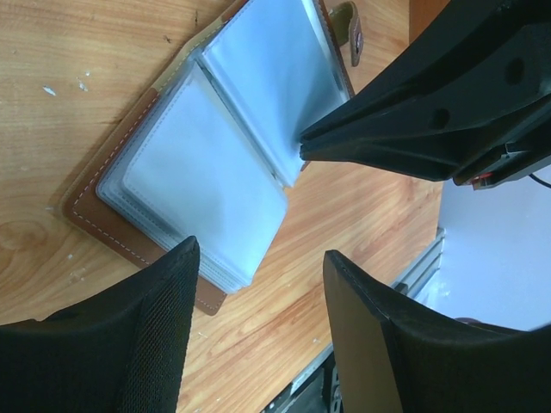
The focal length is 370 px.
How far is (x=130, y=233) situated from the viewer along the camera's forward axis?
140 millimetres

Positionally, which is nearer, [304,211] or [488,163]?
[488,163]

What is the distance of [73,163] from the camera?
12.5cm

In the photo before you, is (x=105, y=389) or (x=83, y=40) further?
(x=83, y=40)

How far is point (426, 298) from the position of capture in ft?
1.970

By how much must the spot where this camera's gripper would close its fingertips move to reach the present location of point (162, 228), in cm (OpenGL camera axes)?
(-3.9, 1.1, 0.5)

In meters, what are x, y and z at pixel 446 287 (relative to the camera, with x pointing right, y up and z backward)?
(0.306, -0.146, -0.672)

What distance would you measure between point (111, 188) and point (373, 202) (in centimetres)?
27.1

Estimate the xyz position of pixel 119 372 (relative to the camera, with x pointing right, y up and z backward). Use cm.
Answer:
(-2.8, -2.9, -6.4)

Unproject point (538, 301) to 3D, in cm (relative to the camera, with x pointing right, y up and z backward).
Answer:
(41.2, -14.9, -58.7)

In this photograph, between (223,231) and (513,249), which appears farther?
(513,249)

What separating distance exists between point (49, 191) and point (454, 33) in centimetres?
15.6

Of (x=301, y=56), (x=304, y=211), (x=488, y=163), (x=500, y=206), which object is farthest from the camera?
(x=500, y=206)

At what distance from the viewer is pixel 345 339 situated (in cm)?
10.5

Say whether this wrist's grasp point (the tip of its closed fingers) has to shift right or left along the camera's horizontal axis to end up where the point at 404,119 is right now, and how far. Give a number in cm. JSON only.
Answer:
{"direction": "right", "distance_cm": 6.0}

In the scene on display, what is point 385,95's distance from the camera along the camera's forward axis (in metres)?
0.167

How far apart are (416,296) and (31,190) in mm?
541

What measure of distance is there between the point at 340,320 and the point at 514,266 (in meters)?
0.607

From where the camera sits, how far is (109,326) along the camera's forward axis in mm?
68

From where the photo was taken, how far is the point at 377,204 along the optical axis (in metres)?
0.362

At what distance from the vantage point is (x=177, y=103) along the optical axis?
14.0 cm

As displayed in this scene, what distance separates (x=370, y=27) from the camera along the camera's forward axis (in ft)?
0.941

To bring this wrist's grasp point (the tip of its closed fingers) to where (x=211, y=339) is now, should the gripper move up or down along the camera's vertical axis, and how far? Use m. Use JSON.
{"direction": "down", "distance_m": 0.052}

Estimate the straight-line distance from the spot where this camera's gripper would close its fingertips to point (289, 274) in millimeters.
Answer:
109

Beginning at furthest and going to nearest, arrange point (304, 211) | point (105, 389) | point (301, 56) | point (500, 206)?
point (500, 206) → point (304, 211) → point (301, 56) → point (105, 389)

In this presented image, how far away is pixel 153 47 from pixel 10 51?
0.165ft
